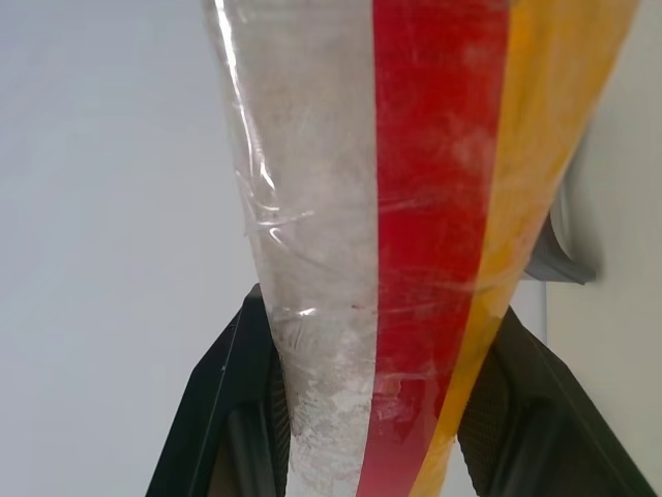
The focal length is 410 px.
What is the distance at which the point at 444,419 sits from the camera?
0.07m

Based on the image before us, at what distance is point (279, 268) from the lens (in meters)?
0.06

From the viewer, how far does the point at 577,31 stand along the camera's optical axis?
0.210 feet

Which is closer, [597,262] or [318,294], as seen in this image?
[318,294]

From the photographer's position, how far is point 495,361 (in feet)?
0.21

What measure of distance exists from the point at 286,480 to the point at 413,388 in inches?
1.35

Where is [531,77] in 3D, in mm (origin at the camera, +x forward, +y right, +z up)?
(62, 31, 27)

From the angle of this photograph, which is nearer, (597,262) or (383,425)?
(383,425)

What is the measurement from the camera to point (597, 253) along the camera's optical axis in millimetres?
404

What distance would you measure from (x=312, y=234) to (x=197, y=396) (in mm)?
30

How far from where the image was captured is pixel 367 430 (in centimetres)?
7.1

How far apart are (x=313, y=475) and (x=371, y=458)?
1.5 centimetres

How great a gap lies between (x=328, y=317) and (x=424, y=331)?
0.01 meters

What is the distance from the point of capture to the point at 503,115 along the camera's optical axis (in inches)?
2.45

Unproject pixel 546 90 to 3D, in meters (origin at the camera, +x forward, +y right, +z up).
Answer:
(0.064, 0.034, 0.026)

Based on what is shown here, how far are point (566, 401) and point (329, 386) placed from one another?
0.118 feet

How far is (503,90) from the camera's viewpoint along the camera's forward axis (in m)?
0.06

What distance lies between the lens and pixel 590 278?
1.353ft

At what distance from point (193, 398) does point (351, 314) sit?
0.03 m

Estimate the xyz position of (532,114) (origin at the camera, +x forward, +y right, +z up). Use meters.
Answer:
(0.064, 0.032, 0.022)
